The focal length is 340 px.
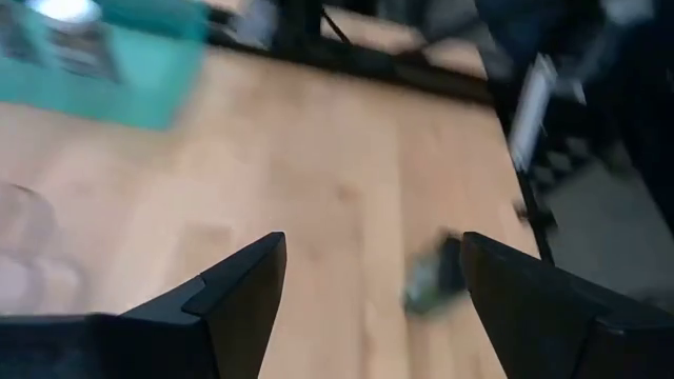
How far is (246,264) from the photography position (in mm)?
81

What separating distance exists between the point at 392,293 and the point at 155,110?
1.074ft

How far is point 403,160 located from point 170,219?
293mm

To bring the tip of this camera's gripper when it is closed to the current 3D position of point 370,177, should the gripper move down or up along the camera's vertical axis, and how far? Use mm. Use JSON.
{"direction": "up", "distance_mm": 39}

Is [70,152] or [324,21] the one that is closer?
[70,152]

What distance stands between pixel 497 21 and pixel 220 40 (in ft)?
1.269

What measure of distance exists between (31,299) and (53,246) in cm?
4.7

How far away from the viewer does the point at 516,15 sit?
449 millimetres

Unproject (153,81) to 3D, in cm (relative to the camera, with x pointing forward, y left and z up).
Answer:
(43.0, 23.7, 14.1)

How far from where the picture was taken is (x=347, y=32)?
1.935 feet

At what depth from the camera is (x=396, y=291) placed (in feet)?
1.172

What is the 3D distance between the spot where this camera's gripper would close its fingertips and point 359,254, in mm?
266

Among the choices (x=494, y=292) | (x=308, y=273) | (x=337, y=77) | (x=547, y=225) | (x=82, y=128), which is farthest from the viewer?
(x=337, y=77)

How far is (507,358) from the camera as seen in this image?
0.271ft

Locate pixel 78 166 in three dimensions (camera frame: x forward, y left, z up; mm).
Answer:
(350, 271, 27)

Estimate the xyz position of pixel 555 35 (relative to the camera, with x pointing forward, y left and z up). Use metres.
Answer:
(0.474, -0.303, 0.221)

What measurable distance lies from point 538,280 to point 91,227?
1.223 ft

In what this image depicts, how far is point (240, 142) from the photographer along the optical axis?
416 mm

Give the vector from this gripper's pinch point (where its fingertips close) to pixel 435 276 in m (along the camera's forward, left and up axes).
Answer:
(0.189, -0.074, -0.054)

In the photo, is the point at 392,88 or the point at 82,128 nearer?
the point at 82,128

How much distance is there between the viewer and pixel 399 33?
0.632m

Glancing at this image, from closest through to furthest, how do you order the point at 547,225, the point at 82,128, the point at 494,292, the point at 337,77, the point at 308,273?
the point at 494,292
the point at 308,273
the point at 82,128
the point at 547,225
the point at 337,77

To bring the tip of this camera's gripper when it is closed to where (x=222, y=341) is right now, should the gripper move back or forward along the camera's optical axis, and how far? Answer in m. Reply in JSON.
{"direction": "back", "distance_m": 0.045}

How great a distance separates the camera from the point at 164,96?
37.6 centimetres

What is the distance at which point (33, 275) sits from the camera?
11.30 inches

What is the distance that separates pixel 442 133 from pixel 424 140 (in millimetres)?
39

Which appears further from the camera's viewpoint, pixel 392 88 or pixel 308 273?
pixel 392 88
